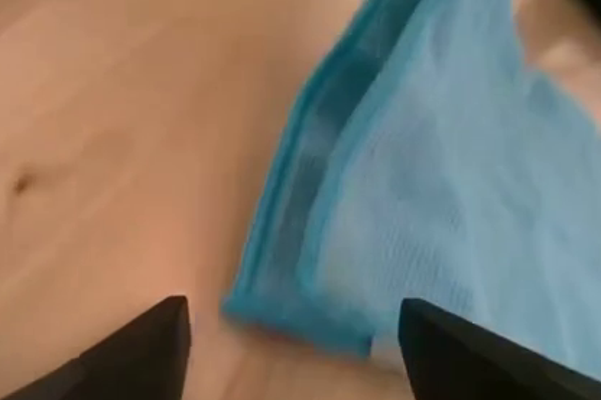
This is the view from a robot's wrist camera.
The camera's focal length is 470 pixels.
To point the jaws dead-on at the teal-blue microfiber towel at pixel column 483, row 214, how much should they move horizontally and vertically in the gripper frame?
(a) 9 cm right and 0 cm up (b) 9 cm left and 0 cm up
a
Tool tip moves 14 cm along its heading. Still short of the teal-blue microfiber towel at pixel column 483, row 214 afterwards?
(a) Yes (b) No
b
